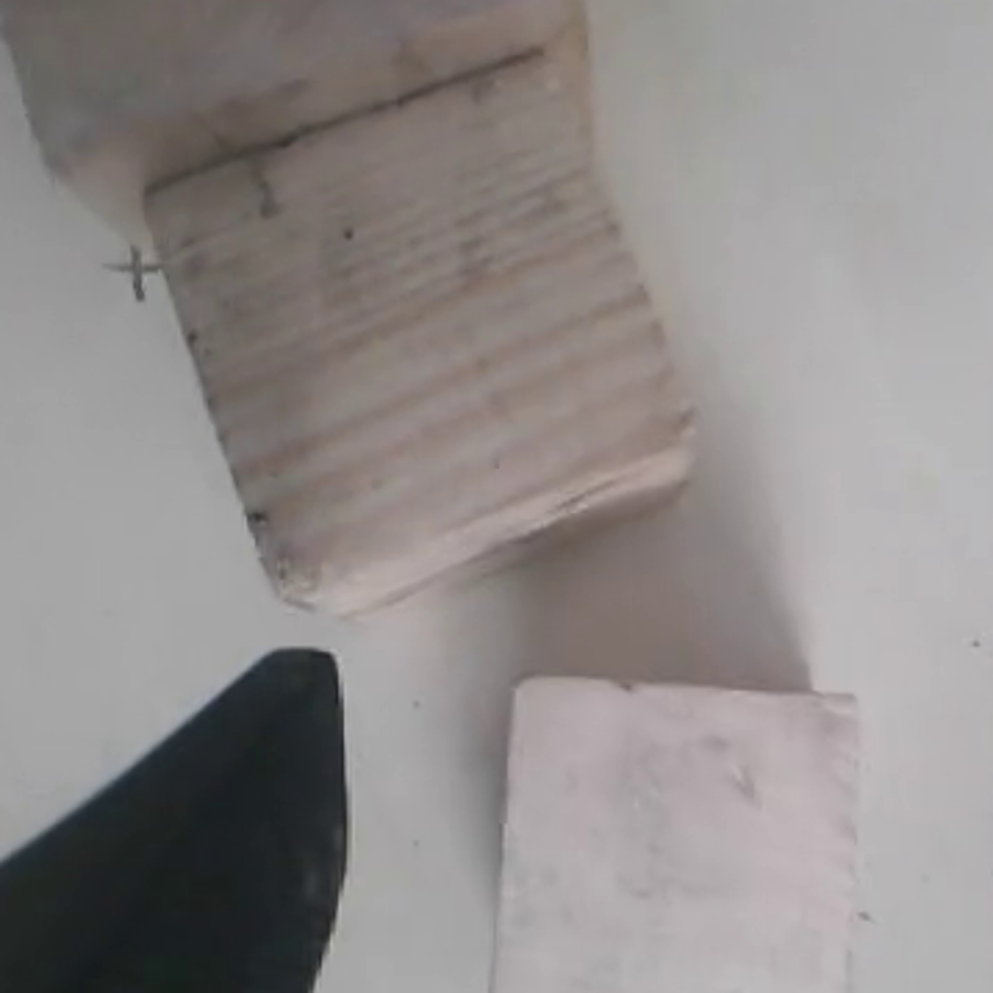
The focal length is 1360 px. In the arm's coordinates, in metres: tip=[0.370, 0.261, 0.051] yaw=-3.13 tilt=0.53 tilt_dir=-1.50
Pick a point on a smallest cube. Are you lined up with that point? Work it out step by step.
Smallest cube: pixel (678, 897)
Spot straight below the gripper: (672, 709)
Error right in the image ~ 0.001 m
Error up in the image ~ -0.019 m
Image right, in the arm's axes = (cos(yaw), sin(yaw)) = (cos(-3.13), sin(-3.13)) = (-1.000, -0.012)
Image up, in the arm's axes = (-sin(yaw), cos(yaw)) = (0.012, -1.000)
Move = error right * image right + error up * image up = 0.001 * (-1.000, -0.012) + (-0.019) * (0.012, -1.000) = (-0.001, 0.019) m
Goal = tip + move = (0.370, 0.261) + (-0.001, 0.019) = (0.369, 0.280) m
Length of the move = sqrt((-0.001)**2 + 0.019**2) = 0.019 m
Lined up (within 0.02 m)? 0.019 < 0.02, so yes
